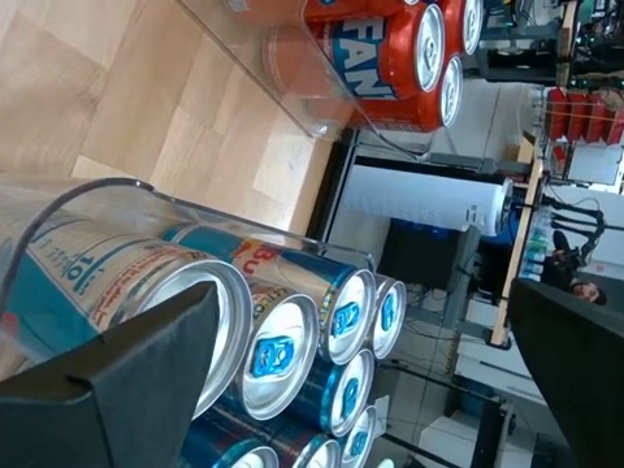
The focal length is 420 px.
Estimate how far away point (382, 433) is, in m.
3.092
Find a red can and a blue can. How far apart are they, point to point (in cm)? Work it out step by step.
Red can: at (382, 51), depth ≈ 28.3 cm
Blue can: at (328, 403), depth ≈ 22.8 cm
Gap in the image plane ≈ 21.7 cm
Depth gap = 28.3 − 22.8 = 5.5 cm
Total distance = √(gap in the image plane² + depth gap²) = √(21.7² + 5.5²) = 22.4 cm
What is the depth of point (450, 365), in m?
3.825
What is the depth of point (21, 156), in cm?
20.0
